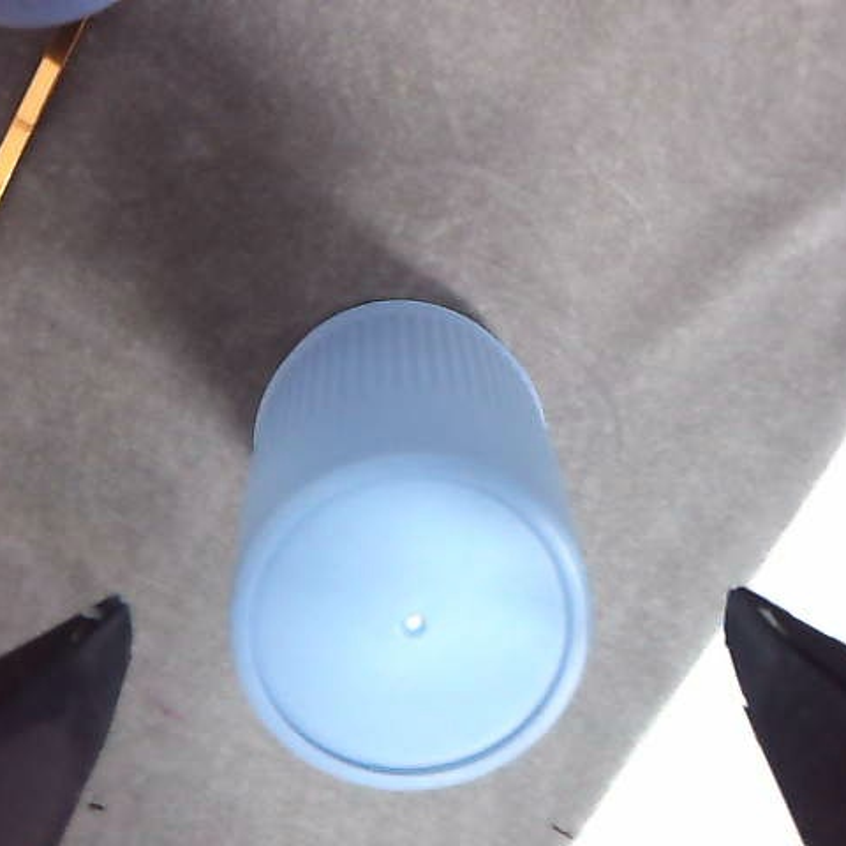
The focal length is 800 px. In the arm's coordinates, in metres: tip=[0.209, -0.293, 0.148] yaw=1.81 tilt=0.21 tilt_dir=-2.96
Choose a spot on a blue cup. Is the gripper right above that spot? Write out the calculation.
Blue cup: at (411, 600)
Spot straight below the gripper: (437, 614)
Offset right in the picture ≈ -0.004 m
Offset up in the picture ≈ 0.003 m
Picture right, in the arm's axes = (cos(yaw), sin(yaw)) = (cos(1.81), sin(1.81)) = (-0.237, 0.972)
Picture up, in the arm's axes = (-sin(yaw), cos(yaw)) = (-0.972, -0.237)
Move = offset right × picture right + offset up × picture up = -0.004 × (-0.237, 0.972) + 0.003 × (-0.972, -0.237) = (-0.002, -0.005) m
New position = tip + move = (0.209, -0.293) + (-0.002, -0.005) = (0.207, -0.298) m
Length of the move = √((-0.002)² + (-0.005)²) = 0.005 m
Lined up (within 0.02 m)? 0.005 < 0.02, so yes
